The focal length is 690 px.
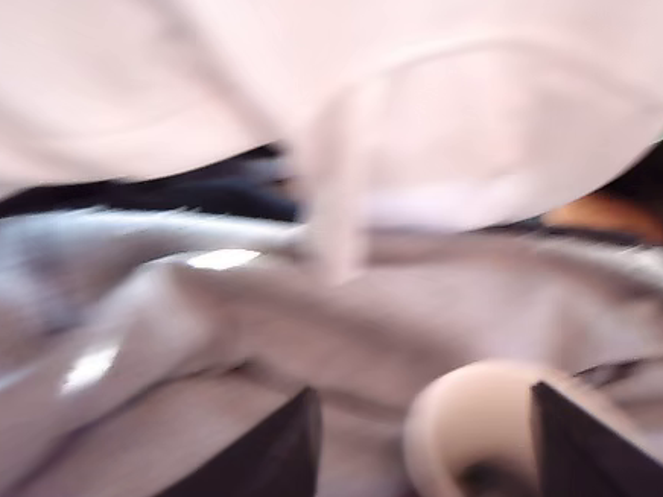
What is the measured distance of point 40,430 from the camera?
0.276m

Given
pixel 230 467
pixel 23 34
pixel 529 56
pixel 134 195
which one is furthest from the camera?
pixel 134 195

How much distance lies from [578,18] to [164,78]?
0.172m

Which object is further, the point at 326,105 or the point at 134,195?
the point at 134,195

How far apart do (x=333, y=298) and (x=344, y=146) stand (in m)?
0.095

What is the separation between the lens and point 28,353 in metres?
0.292

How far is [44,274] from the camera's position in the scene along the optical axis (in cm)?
31.9

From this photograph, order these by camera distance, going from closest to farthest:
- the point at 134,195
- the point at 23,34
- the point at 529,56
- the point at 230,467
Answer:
the point at 230,467, the point at 23,34, the point at 529,56, the point at 134,195

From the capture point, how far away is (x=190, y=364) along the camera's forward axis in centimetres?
31.4

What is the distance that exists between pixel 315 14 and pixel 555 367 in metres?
0.239

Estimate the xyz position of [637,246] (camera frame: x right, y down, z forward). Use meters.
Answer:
(0.211, -0.001, 0.458)

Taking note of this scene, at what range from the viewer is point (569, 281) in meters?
0.419

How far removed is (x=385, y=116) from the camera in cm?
27.8

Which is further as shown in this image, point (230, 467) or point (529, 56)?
point (529, 56)

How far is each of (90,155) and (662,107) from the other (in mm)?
252

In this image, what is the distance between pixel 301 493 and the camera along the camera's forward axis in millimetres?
117

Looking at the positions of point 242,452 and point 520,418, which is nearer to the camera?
point 242,452

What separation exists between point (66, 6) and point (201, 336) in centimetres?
15.3

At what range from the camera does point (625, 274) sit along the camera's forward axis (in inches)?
16.96

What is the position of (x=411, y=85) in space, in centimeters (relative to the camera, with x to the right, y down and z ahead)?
(3.2, -6.6, 27.5)

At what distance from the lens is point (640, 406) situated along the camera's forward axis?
36.8 centimetres

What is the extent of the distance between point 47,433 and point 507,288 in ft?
0.821

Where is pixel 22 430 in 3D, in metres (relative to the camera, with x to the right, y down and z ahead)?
(-0.116, 0.069, 0.274)
